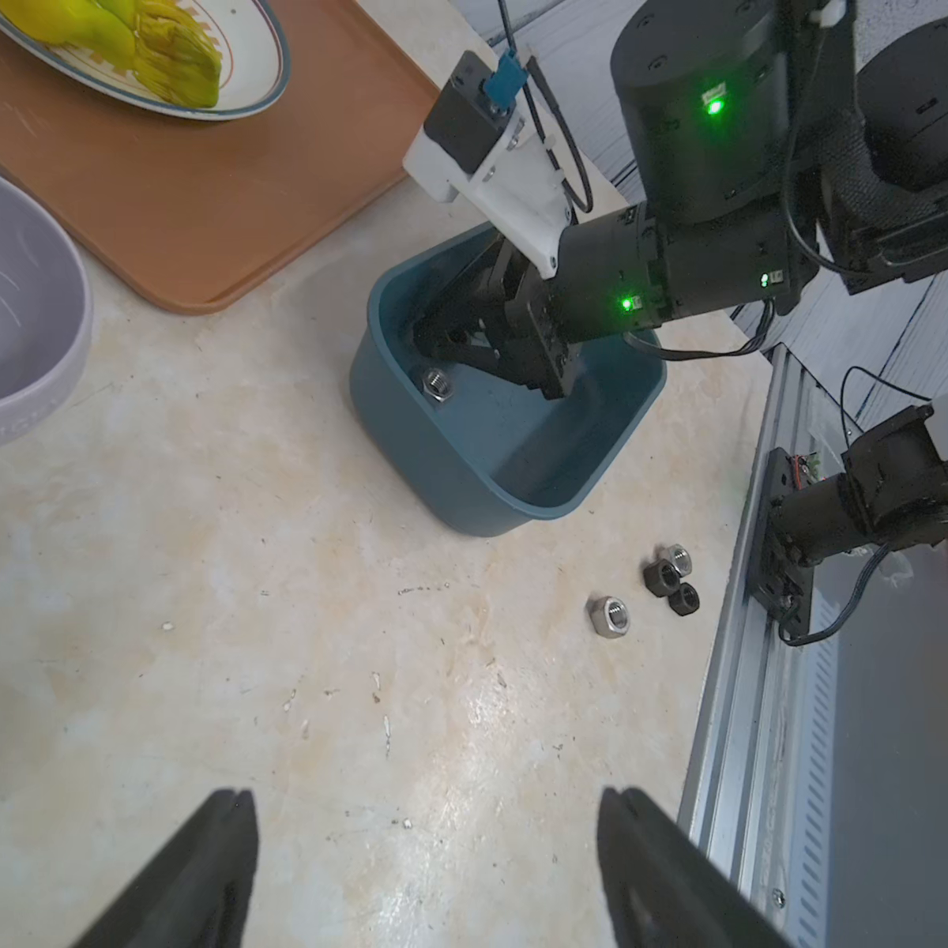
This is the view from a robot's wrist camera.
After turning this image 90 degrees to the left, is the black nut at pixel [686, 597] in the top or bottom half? top
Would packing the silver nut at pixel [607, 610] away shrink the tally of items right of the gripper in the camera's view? yes
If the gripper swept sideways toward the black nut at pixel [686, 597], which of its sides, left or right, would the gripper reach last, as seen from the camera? right
